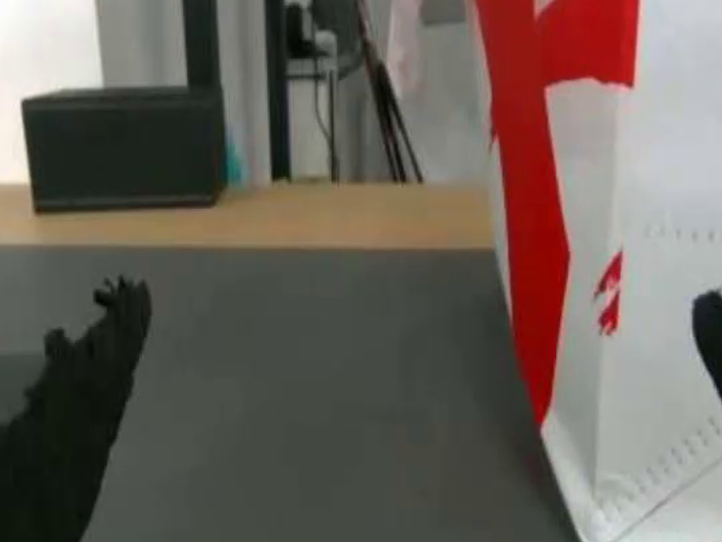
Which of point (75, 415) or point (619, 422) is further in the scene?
point (619, 422)

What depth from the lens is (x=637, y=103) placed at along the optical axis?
0.674 ft

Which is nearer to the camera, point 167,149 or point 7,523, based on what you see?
point 7,523

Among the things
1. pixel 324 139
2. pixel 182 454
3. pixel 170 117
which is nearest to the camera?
pixel 182 454

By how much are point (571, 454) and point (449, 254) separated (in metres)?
0.39

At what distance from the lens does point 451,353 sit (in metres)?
0.44

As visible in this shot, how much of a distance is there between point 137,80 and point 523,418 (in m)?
0.76

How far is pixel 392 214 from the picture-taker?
0.74 m

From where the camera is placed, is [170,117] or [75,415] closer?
[75,415]

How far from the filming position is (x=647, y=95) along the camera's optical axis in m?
0.20

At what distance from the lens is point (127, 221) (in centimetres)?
69.9

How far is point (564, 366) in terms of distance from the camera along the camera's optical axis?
9.24 inches

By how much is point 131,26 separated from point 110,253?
0.42 meters

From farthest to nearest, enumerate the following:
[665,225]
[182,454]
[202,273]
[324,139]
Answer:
1. [324,139]
2. [202,273]
3. [182,454]
4. [665,225]

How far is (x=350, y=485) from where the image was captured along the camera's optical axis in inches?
12.59

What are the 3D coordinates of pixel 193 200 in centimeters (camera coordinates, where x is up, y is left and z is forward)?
(5.8, 18.8, 73.5)

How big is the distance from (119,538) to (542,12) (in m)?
0.24

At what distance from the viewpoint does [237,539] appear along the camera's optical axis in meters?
0.29

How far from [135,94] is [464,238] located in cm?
38.8

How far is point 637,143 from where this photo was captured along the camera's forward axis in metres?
0.21

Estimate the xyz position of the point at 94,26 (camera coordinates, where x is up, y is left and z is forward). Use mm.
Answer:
(233, 341, 842)

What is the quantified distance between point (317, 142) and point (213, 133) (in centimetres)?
123.8

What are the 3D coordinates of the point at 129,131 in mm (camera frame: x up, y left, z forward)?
(112, 252, 715)
